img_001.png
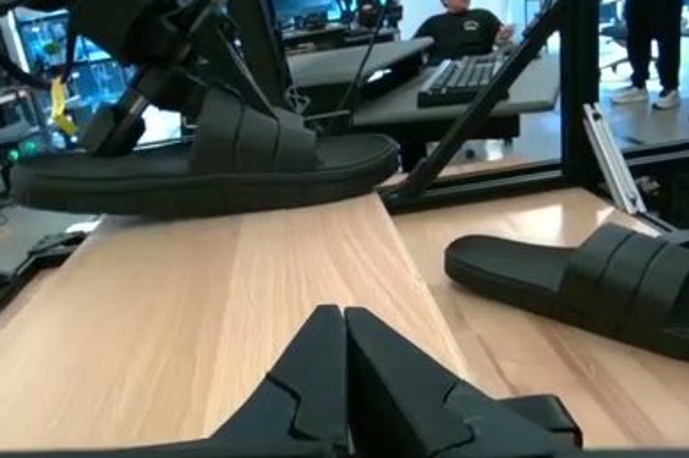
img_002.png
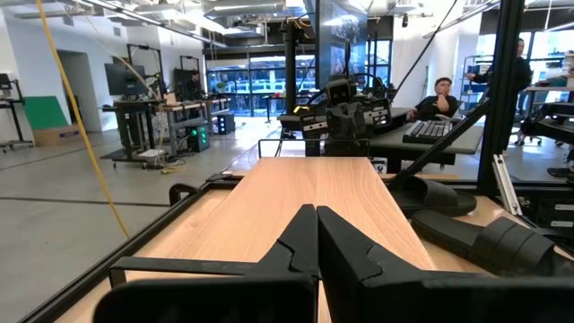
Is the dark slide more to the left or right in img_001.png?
right
